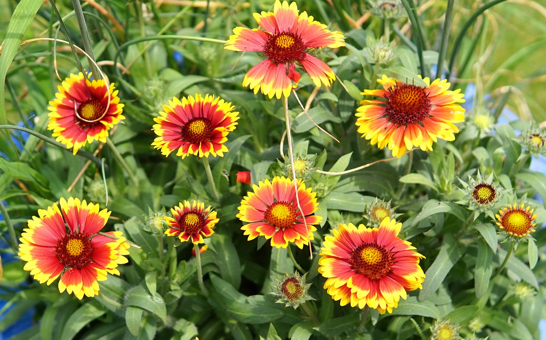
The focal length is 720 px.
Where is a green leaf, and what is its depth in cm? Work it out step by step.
Position in the image: (441, 266)
Edges: (421, 300), (456, 240)
Span in pixels = √((456 - 421)² + (300 - 240)²) = 69 px
Actual span ≈ 4.2 cm
Depth = focal length × actual span / span in pixels = 720 × 4.2 / 69 = 43.8 cm
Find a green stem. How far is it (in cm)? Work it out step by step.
Position in the image: (122, 161)
Edges: (106, 138), (138, 186)
Span in pixels = √((138 - 106)² + (186 - 138)²) = 58 px
Actual span ≈ 3.9 cm
Depth = focal length × actual span / span in pixels = 720 × 3.9 / 58 = 48.4 cm
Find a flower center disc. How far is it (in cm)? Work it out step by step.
Position in the image: (407, 104)
Edges: (385, 106), (430, 103)
Span in pixels = √((430 - 385)² + (106 - 103)²) = 45 px
Actual span ≈ 2.6 cm
Depth = focal length × actual span / span in pixels = 720 × 2.6 / 45 = 41.6 cm
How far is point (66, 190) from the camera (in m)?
0.502
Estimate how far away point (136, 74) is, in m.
0.547
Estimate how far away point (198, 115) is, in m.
0.425
